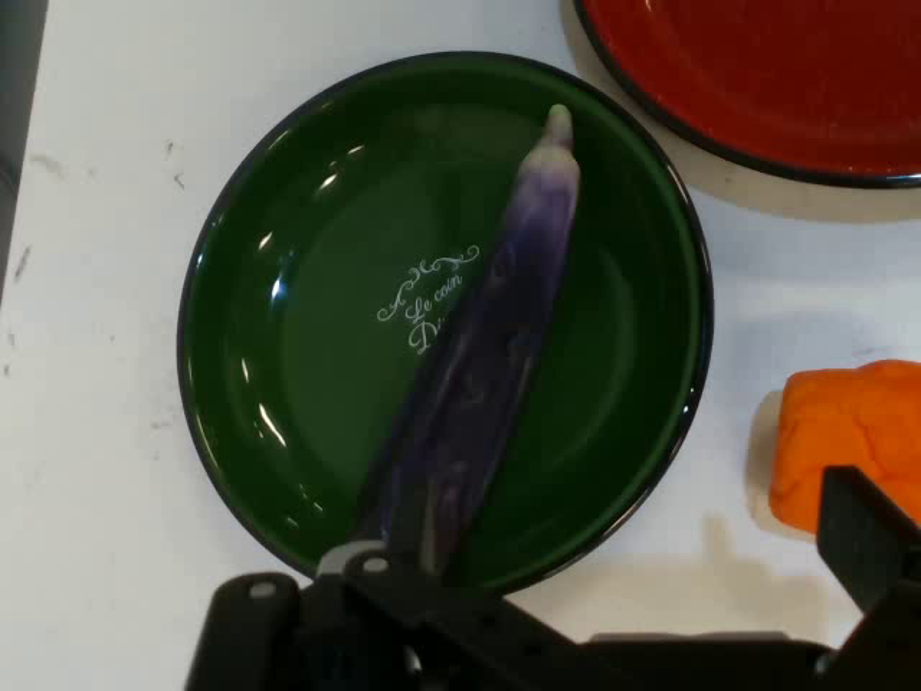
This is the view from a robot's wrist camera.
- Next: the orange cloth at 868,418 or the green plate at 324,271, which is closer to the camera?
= orange cloth
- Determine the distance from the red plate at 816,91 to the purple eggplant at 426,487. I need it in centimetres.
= 21.4
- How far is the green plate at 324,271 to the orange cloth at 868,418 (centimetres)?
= 23.4
